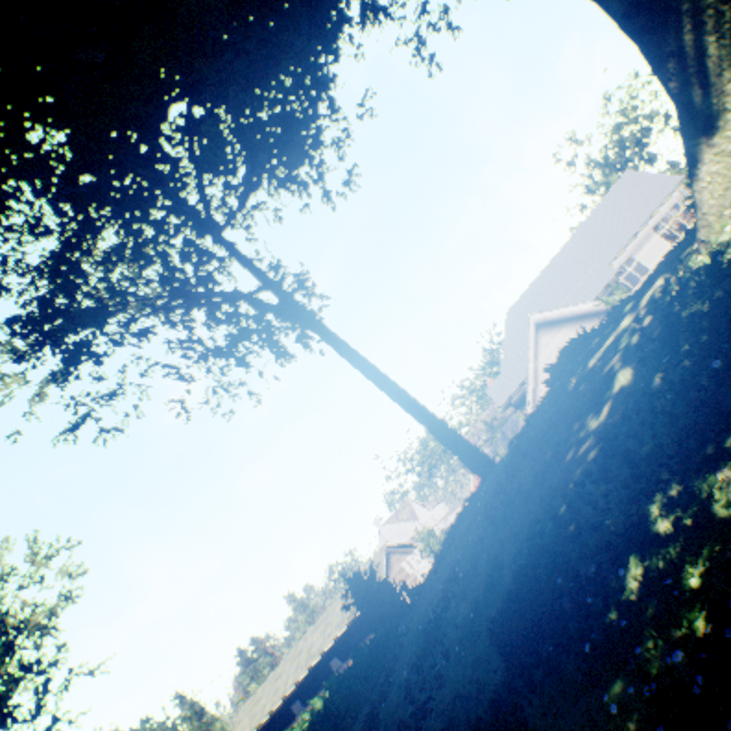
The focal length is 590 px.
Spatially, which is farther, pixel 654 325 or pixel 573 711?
pixel 654 325

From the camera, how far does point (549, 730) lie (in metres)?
5.64

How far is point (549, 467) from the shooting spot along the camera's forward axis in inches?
358

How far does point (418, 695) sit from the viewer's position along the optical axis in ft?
31.5

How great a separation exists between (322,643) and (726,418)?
161 ft

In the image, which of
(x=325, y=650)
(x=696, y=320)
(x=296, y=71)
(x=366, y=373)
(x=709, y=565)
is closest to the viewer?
(x=709, y=565)

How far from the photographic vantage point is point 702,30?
7.36 m

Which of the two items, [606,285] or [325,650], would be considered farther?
[325,650]

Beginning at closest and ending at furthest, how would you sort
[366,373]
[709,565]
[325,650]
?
[709,565] < [366,373] < [325,650]

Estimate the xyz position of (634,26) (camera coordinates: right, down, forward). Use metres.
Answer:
(3.69, -4.65, 7.84)

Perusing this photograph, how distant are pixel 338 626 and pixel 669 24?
48.2 m

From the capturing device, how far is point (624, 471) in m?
6.71

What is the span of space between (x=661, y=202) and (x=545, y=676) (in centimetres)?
4418

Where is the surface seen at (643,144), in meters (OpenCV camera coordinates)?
(29.00, -22.99, 59.75)

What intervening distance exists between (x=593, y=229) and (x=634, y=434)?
45032 millimetres

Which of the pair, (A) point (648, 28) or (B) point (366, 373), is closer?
(A) point (648, 28)

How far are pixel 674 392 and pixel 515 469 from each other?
4376 millimetres

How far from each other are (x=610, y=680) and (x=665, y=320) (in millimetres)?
4449

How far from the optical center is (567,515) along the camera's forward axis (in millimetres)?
7521

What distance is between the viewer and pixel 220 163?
779 inches

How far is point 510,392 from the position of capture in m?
36.8

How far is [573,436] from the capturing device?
8749mm

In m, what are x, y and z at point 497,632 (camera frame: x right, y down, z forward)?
(1.69, 3.40, 7.55)
